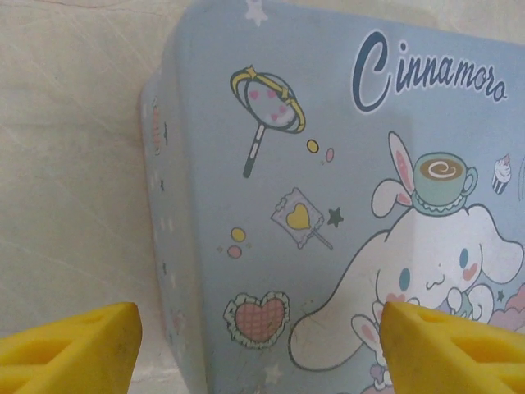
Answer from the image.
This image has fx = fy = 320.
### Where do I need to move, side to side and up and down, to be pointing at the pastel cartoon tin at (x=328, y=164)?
Needs 1.9 cm right and 4.1 cm up to point at the pastel cartoon tin at (x=328, y=164).

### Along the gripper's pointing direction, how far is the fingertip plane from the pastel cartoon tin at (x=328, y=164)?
Approximately 1.7 cm.

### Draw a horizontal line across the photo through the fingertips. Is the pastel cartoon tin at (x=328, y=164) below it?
No.

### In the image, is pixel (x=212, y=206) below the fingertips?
No.

